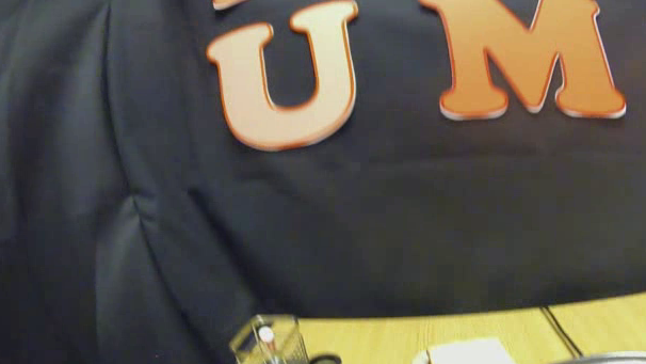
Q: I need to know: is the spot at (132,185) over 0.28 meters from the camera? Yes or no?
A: yes
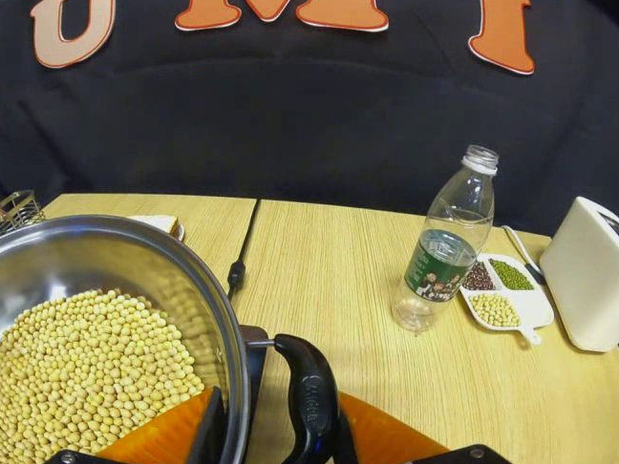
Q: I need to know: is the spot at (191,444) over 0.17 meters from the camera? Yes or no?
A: no
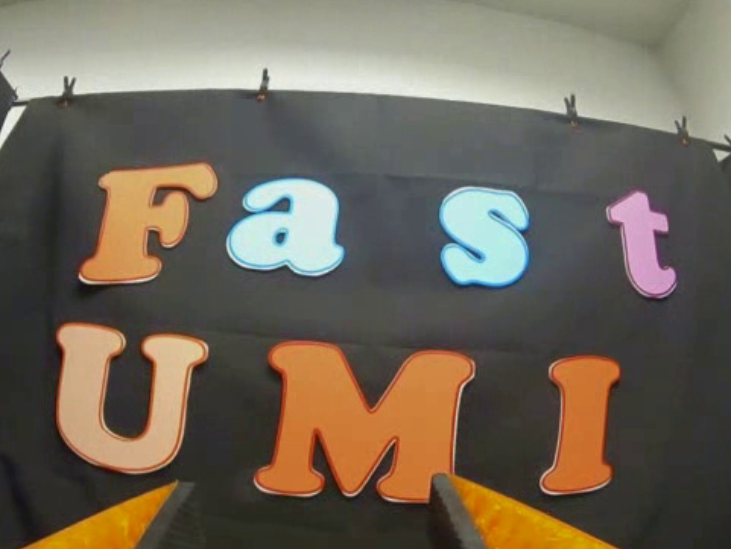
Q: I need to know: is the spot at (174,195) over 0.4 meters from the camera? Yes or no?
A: yes
